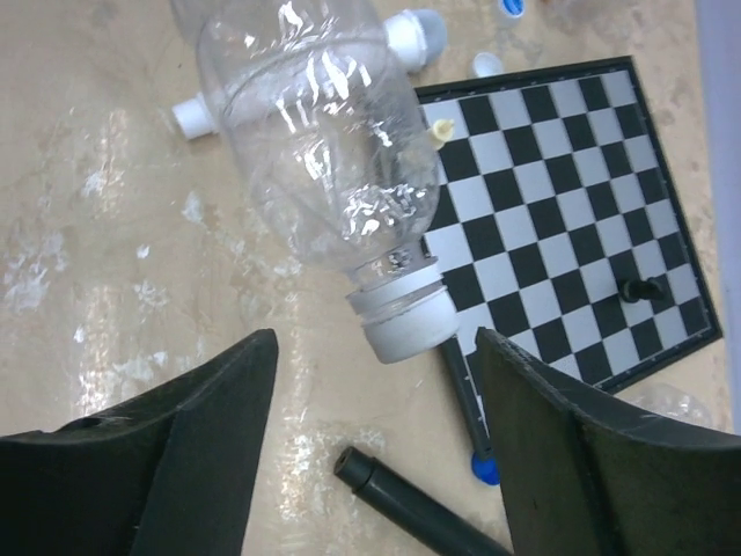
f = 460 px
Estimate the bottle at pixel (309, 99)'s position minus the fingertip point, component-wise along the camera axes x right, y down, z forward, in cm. (-1.8, -7.1, -2.1)
